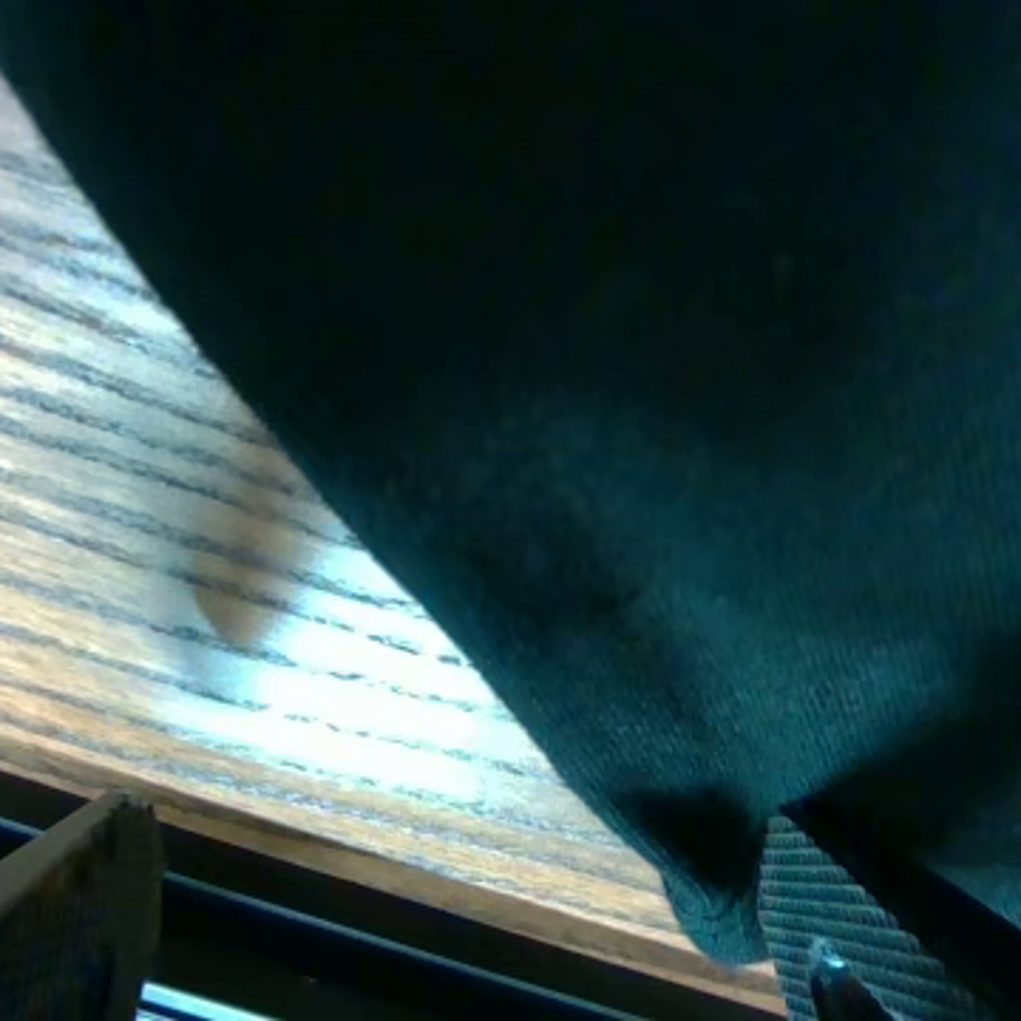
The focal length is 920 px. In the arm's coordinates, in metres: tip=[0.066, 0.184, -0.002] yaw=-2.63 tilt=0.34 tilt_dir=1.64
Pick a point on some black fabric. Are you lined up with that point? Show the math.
Black fabric: pixel (787, 327)
Spot straight below the gripper: (471, 762)
Offset right in the image ≈ 0.022 m
Offset up in the image ≈ 0.057 m
Image right, in the arm's axes = (cos(yaw), sin(yaw)) = (cos(-2.63), sin(-2.63)) = (-0.872, -0.490)
Image up, in the arm's axes = (-sin(yaw), cos(yaw)) = (0.490, -0.872)
Move = offset right * image right + offset up * image up = 0.022 * (-0.872, -0.490) + 0.057 * (0.490, -0.872) = (0.009, -0.060) m
New position = tip + move = (0.066, 0.184) + (0.009, -0.060) = (0.075, 0.124) m
Distance to move = sqrt(0.009^2 + (-0.060)^2) = 0.061 m
Lined up (within 0.02 m)? 0.061 >= 0.02, so no
